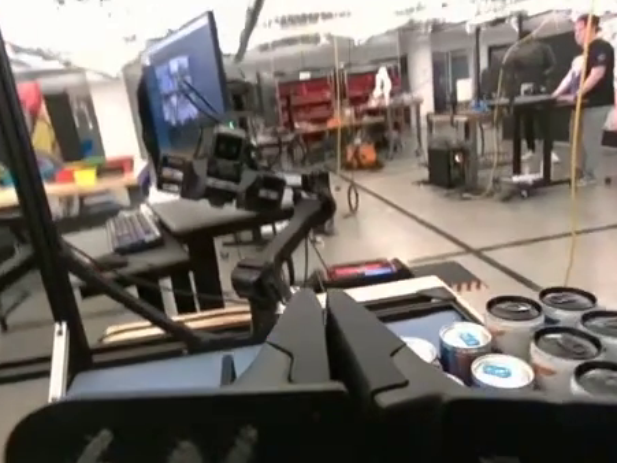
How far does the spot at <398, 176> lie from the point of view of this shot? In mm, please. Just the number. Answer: 6318
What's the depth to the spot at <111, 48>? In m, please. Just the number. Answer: 4.197
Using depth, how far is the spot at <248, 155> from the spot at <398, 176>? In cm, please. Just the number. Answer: 582.5
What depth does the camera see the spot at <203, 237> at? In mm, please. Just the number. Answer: 1391
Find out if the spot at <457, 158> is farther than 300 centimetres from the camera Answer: Yes.
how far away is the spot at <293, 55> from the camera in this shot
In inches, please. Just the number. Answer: 222.6
